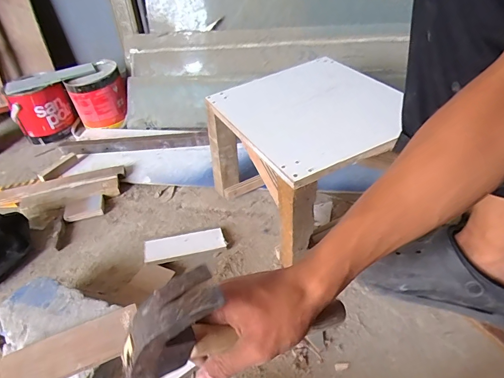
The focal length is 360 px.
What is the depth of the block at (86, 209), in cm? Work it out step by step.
Opposite edges: (63, 213), (104, 204)
True size ~ 9.1 cm
Size in pixels = sqrt((104 - 63)**2 + (213 - 204)**2) = 42 px
Distance = focal length * true size / size in pixels = 360 * 9.1 / 42 = 78.0 cm
